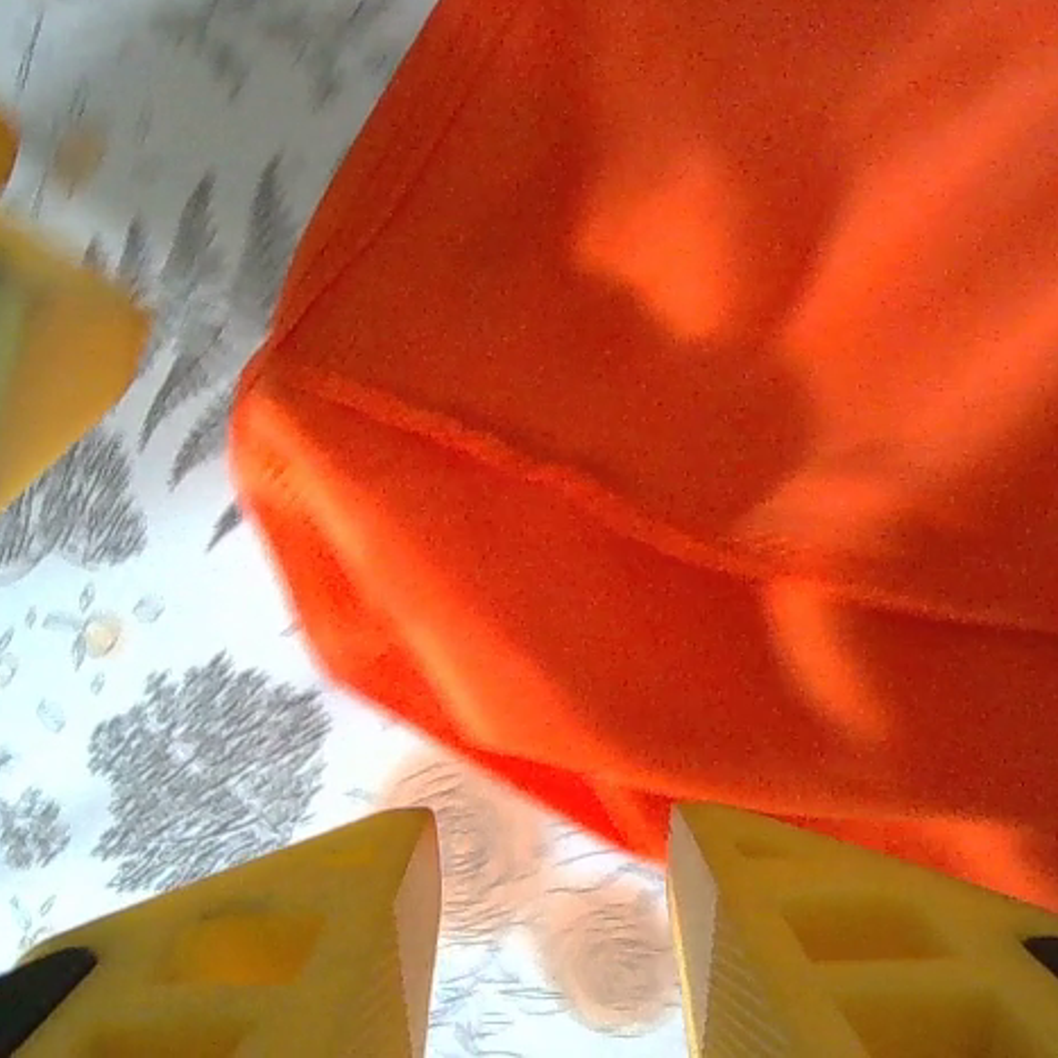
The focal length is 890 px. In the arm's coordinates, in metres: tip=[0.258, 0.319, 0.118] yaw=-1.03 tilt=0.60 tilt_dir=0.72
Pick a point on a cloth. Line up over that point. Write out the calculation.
Cloth: pixel (751, 406)
Spot straight below the gripper: (592, 776)
Gap right in the picture ≈ 0.032 m
Gap up in the picture ≈ 0.068 m
Picture right, in the arm's axes = (cos(yaw), sin(yaw)) = (cos(-1.03), sin(-1.03)) = (0.515, -0.857)
Picture up, in the arm's axes = (-sin(yaw), cos(yaw)) = (0.857, 0.515)
Move = gap right × picture right + gap up × picture up = 0.032 × (0.515, -0.857) + 0.068 × (0.857, 0.515) = (0.075, 0.008) m
Goal = tip + move = (0.258, 0.319) + (0.075, 0.008) = (0.333, 0.327) m
Length of the move = √(0.075² + 0.008²) = 0.075 m
Lined up to begin with (within 0.02 m)? 0.075 ≥ 0.02, so no
